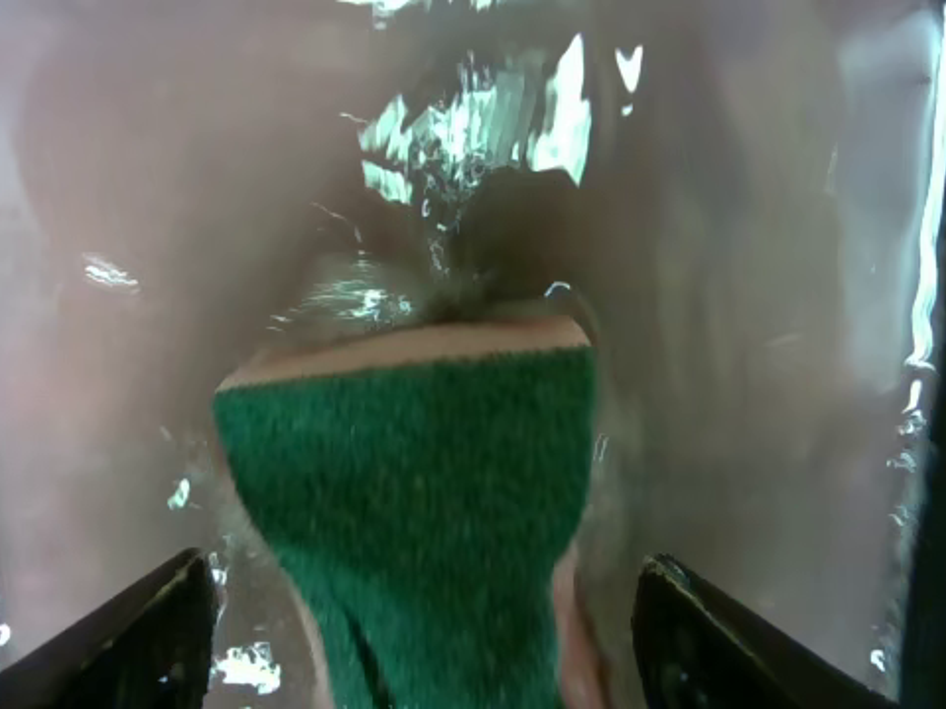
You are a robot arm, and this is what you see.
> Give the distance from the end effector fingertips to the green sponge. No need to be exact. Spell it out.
two centimetres
